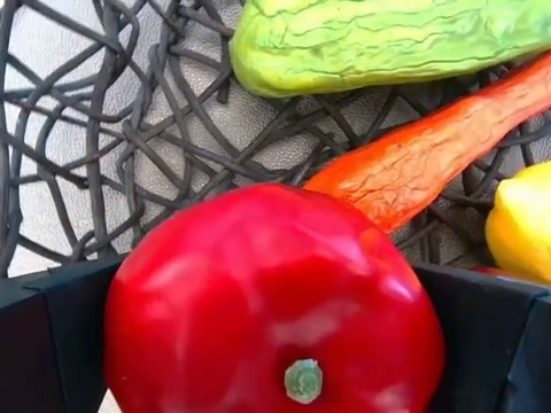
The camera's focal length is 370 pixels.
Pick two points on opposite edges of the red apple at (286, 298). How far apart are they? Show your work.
Physical span ≈ 6.5 cm
Edge pixels: (108, 298), (428, 298)
Span in the image = 428 − 108 = 320 px
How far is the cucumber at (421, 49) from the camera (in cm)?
12.4
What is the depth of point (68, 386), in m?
0.070
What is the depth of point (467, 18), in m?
0.119
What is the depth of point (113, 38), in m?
0.160
